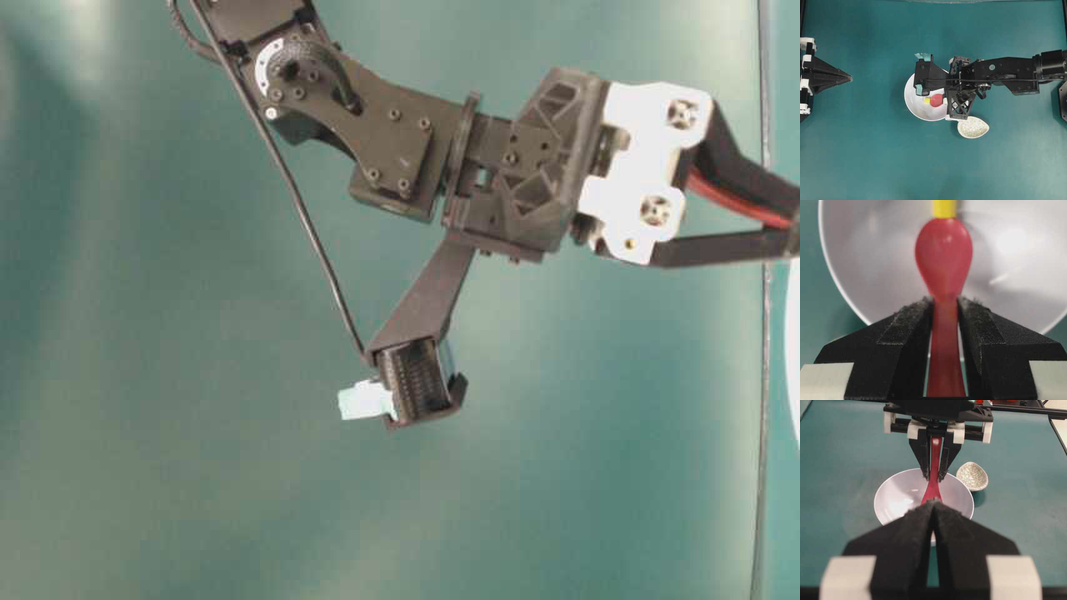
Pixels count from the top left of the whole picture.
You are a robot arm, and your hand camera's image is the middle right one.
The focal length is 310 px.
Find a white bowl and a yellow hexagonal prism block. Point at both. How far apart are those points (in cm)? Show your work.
White bowl: pixel (1038, 267), depth: about 20.9 cm
Yellow hexagonal prism block: pixel (944, 205), depth: about 20.3 cm
Gap across the image: about 7.5 cm
Depth gap = 20.9 - 20.3 = 0.6 cm
Total distance = sqrt(gap across the image^2 + depth gap^2) = sqrt(7.5^2 + 0.6^2) = 7.5 cm
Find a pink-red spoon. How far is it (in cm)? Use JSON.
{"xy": [942, 253], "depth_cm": 18.6}
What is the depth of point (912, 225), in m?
0.221
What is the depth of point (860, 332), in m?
0.098
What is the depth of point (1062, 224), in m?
0.197
